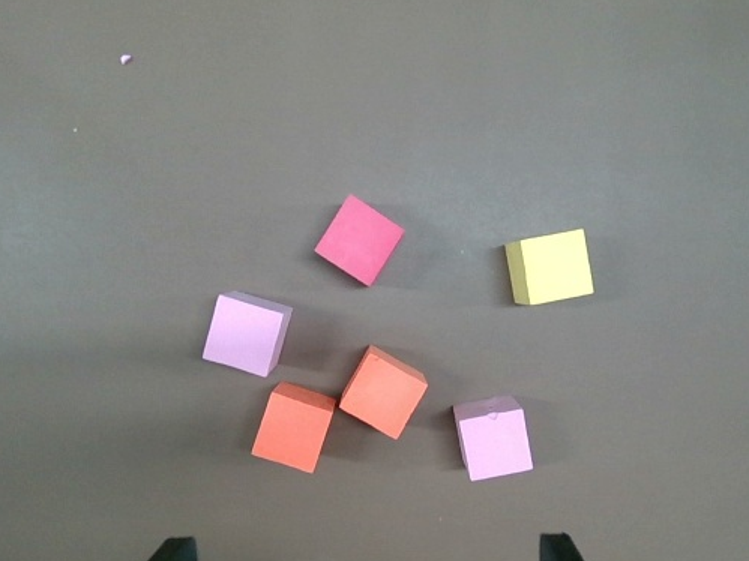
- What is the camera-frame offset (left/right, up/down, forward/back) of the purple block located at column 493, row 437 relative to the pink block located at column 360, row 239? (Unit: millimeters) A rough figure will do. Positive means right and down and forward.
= [120, 180, 23]
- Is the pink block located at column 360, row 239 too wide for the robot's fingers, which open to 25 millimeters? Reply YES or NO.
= YES
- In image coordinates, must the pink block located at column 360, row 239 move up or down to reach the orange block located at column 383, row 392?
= down
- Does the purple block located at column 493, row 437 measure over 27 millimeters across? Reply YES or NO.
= YES
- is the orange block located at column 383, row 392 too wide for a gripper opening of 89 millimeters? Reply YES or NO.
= NO
